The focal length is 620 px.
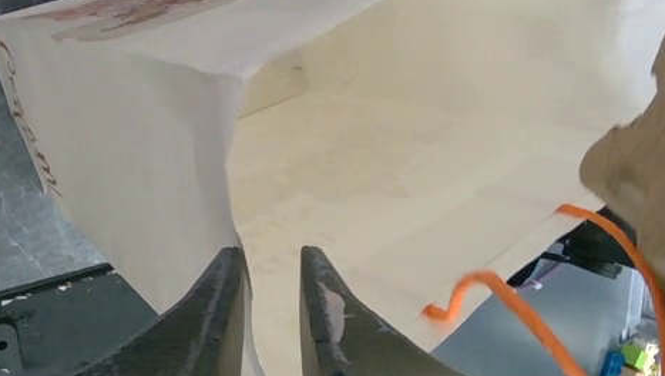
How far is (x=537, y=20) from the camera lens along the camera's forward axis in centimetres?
29.1

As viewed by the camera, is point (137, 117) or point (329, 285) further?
point (137, 117)

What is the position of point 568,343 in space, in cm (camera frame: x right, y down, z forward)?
(29.8, 19.8, 81.3)

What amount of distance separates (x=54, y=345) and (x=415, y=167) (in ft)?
0.883

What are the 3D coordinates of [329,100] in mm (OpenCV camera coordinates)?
(-3, -59, 415)

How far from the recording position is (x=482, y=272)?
220 mm

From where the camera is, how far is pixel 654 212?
6.62 inches

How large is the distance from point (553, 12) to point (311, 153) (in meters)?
0.136

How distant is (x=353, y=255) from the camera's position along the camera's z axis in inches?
9.44

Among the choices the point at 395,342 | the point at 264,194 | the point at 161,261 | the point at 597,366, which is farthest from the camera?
the point at 597,366

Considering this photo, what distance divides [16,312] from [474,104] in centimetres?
30.5

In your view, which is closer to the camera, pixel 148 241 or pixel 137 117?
pixel 137 117

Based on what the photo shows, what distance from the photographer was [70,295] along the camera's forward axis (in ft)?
1.297

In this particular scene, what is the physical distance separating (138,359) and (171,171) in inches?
3.30

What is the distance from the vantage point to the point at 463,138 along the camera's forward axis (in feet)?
1.021

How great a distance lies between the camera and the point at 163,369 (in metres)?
0.075

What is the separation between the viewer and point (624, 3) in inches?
10.35

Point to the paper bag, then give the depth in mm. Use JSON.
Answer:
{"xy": [134, 118], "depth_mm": 166}
